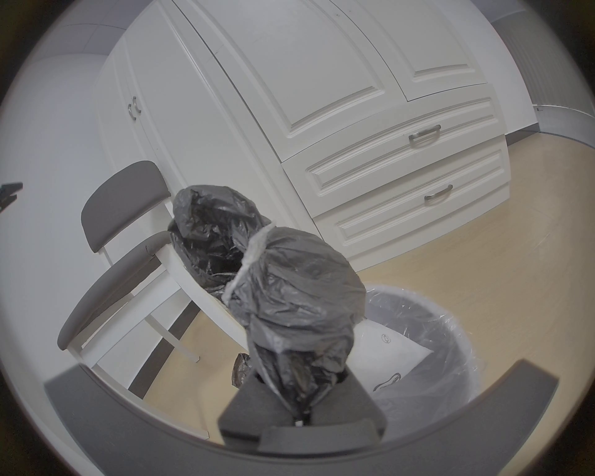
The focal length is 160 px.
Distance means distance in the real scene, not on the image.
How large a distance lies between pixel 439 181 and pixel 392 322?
466mm

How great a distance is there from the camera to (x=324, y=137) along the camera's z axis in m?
0.379

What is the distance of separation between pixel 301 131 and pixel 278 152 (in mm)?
85

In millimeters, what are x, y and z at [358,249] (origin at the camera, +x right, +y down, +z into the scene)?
(201, 36, 515)

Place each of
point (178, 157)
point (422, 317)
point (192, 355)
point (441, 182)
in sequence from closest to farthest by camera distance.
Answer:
point (422, 317), point (441, 182), point (178, 157), point (192, 355)

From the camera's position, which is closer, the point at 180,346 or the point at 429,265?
the point at 429,265

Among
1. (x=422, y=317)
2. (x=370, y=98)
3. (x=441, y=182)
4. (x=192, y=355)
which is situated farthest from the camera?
(x=192, y=355)

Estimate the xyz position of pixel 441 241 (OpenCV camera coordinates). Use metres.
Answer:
(0.494, 0.011, 0.439)

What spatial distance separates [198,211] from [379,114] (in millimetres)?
470

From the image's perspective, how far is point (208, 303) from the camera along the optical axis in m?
0.242

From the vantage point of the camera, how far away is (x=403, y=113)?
30.2cm

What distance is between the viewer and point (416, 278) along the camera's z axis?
15.74 inches

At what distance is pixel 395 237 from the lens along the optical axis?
0.476m

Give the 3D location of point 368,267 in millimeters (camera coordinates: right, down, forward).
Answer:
(259, 107, 556)

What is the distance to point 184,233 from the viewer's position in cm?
6.5

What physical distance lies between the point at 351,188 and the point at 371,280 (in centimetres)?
30.6

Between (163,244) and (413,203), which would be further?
(413,203)

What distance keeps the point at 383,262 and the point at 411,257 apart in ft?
0.325

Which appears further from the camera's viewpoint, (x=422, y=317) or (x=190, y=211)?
(x=422, y=317)

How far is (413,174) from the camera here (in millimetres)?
378

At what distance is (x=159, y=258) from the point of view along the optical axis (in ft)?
0.653

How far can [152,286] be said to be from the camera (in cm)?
19.5

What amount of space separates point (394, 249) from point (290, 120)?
519 millimetres
